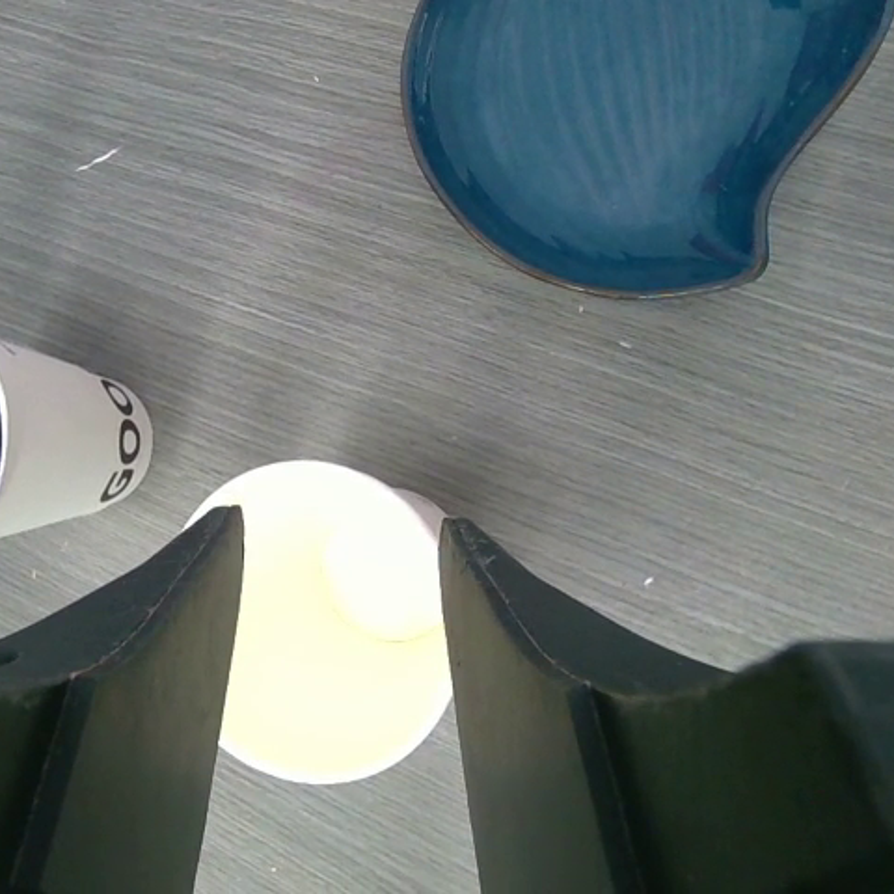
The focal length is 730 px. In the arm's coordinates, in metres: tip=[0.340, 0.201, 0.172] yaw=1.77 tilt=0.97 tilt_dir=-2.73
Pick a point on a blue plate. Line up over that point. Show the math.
Blue plate: pixel (611, 140)
Spot straight below the gripper: (454, 513)
Error right in the image ≈ 0.062 m
Error up in the image ≈ 0.141 m
Image right, in the arm's axes = (cos(yaw), sin(yaw)) = (cos(1.77), sin(1.77)) = (-0.198, 0.980)
Image up, in the arm's axes = (-sin(yaw), cos(yaw)) = (-0.980, -0.198)
Move = error right × image right + error up × image up = 0.062 × (-0.198, 0.980) + 0.141 × (-0.980, -0.198) = (-0.150, 0.033) m
Goal = tip + move = (0.340, 0.201) + (-0.150, 0.033) = (0.190, 0.234) m
Distance to move = √((-0.150)² + 0.033²) = 0.154 m
Already lined up (within 0.02 m)? 0.154 ≥ 0.02, so no
